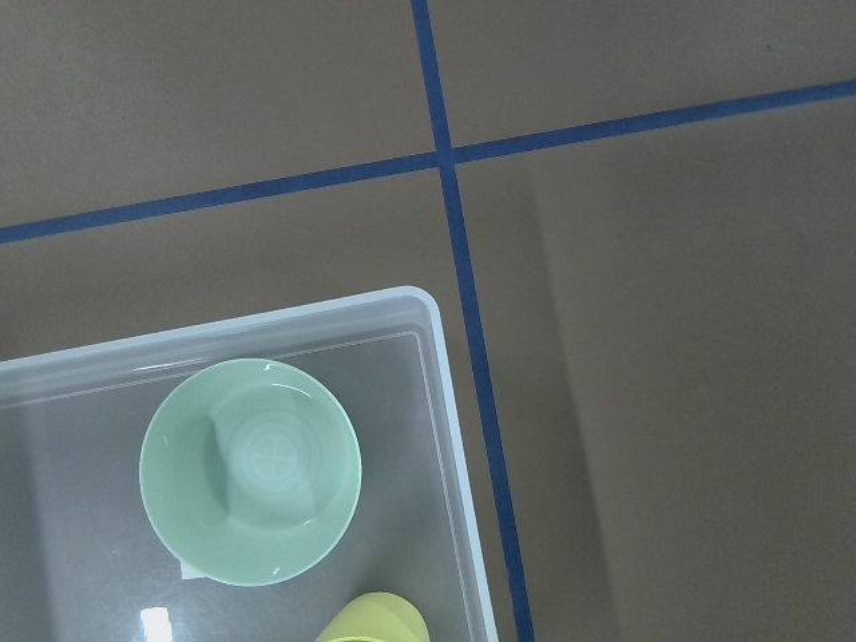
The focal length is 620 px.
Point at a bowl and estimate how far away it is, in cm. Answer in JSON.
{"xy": [250, 470], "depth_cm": 36.9}
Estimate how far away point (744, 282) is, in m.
0.367
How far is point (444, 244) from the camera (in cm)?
37.4
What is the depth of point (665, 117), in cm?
37.3
